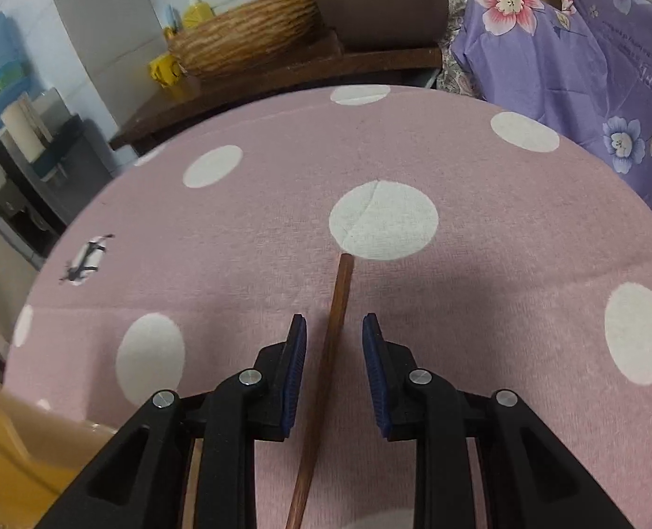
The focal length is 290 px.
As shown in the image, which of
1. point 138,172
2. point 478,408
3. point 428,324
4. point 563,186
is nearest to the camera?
point 478,408

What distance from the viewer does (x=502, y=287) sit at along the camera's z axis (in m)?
0.135

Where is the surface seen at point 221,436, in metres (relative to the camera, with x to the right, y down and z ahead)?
(-0.025, 0.041, 0.057)

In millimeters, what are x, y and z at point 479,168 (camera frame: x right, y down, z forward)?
(114, -70, 185)

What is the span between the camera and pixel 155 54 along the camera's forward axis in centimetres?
63.5

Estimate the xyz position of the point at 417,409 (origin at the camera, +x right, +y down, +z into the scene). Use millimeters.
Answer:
(25, 41, 71)

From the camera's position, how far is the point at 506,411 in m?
0.059

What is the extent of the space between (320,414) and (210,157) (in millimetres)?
276

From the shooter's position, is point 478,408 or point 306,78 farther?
point 306,78

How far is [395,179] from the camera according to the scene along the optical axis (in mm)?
196

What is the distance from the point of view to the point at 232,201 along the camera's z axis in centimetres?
22.8

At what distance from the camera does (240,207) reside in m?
0.220

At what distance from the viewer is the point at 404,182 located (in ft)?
0.634

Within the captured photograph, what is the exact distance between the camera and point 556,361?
0.342ft

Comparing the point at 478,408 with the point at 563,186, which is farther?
the point at 563,186

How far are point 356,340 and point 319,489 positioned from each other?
7.8cm

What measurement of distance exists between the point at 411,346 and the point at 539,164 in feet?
0.585

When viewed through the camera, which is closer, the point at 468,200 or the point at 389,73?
the point at 468,200

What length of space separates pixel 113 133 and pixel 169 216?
65.3 centimetres

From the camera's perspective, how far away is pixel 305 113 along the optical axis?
0.937 ft

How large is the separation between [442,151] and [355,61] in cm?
32.6

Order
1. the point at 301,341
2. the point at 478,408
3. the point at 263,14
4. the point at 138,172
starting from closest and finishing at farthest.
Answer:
the point at 478,408, the point at 301,341, the point at 138,172, the point at 263,14

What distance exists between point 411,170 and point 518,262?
103 millimetres
